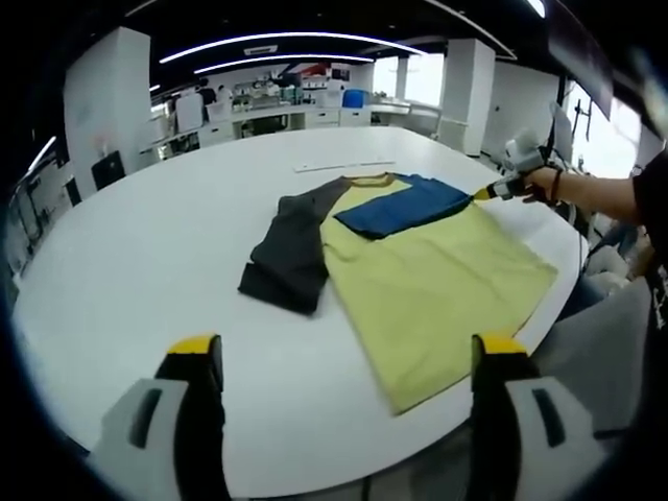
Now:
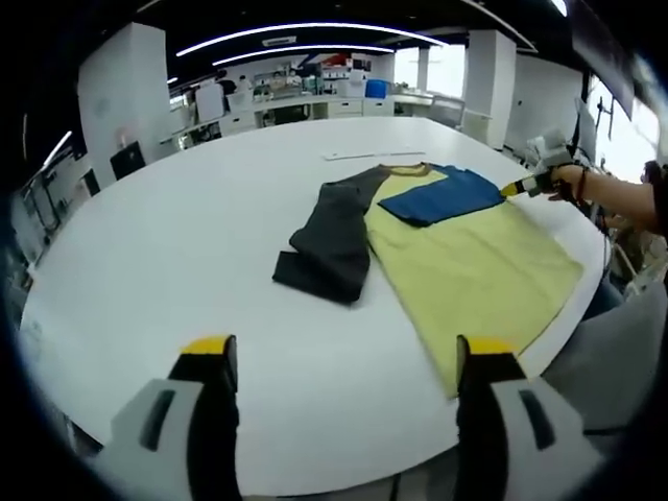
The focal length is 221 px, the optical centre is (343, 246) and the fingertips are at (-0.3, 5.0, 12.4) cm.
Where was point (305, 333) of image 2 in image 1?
[266, 342]
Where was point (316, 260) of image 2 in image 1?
[274, 273]
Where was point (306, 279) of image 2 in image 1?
[269, 290]
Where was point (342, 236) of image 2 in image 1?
[297, 249]
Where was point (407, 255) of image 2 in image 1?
[358, 268]
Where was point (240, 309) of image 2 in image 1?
[210, 317]
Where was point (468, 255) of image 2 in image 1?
[424, 265]
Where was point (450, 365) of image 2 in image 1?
[396, 381]
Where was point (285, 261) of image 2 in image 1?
[250, 273]
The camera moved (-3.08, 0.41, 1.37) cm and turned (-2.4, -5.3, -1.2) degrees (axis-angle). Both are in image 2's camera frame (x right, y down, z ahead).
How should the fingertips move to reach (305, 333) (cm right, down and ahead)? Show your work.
In image 1: (266, 342)
Lens distortion: too large to triangulate
Depth: about 19.9 cm
Right of the camera: about -3.7 cm
Down from the camera: about 8.4 cm
From the fingertips = (right, down, depth) - fingertips = (-3.7, 8.4, 19.9) - (-0.3, 5.0, 12.4) = (-3.4, 3.4, 7.5) cm
Would closing now pinch that exact spot? no
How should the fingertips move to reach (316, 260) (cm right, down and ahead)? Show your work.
In image 1: (274, 273)
Lens distortion: too large to triangulate
Depth: about 25.0 cm
Right of the camera = (x - centre x) * depth / focal length = (316 - 343) * 25.0 / 221 = -3.1 cm
Down from the camera = (y - centre y) * depth / focal length = (260 - 246) * 25.0 / 221 = 1.6 cm
From the fingertips = (right, down, depth) - fingertips = (-3.1, 1.6, 25.0) - (-0.3, 5.0, 12.4) = (-2.8, -3.4, 12.6) cm
Would closing now pinch that exact spot? no
